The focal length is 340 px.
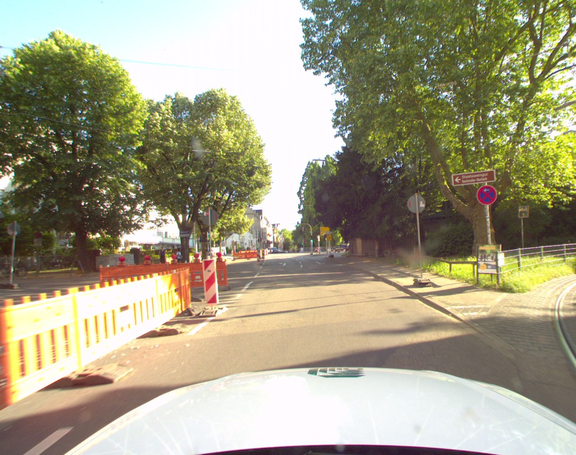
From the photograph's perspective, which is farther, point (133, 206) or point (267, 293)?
point (133, 206)

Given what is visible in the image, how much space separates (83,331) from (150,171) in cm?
3032

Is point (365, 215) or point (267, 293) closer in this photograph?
point (267, 293)

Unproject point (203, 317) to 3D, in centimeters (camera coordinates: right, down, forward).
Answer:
(-185, 203, 793)

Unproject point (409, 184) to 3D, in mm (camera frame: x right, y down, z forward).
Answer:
(11100, -3797, 29377)

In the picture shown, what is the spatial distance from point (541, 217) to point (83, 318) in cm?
2677

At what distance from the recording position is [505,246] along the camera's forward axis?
22.0 metres

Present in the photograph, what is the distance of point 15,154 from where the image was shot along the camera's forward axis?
805 inches

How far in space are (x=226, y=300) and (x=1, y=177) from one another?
18765 mm

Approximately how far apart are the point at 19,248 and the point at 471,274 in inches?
1345

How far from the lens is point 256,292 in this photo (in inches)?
447

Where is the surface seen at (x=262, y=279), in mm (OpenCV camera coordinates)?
(-1043, 2364, 15796)

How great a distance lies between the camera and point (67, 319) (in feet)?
14.4

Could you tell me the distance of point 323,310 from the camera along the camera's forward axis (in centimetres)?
753

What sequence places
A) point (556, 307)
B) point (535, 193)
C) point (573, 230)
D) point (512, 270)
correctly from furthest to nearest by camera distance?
point (573, 230) > point (535, 193) > point (512, 270) > point (556, 307)

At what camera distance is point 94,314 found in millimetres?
4837

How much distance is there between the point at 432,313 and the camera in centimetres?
628

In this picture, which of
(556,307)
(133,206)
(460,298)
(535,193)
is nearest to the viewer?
(556,307)

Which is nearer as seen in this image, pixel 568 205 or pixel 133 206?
pixel 568 205

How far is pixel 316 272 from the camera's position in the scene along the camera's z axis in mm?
17846

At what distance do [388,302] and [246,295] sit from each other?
4791 mm

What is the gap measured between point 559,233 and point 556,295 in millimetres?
19481

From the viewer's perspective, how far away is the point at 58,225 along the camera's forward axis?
24.6 m
